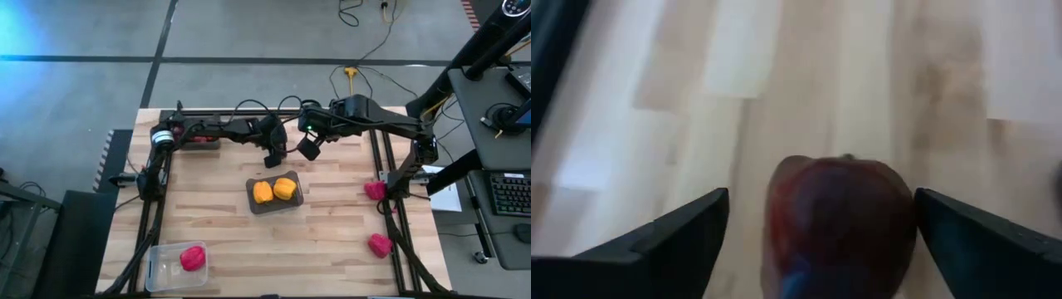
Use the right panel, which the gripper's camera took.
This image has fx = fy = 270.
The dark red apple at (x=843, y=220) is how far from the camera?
3.5 inches
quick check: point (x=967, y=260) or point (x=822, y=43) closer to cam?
point (x=967, y=260)
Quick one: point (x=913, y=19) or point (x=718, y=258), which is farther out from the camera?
point (x=913, y=19)
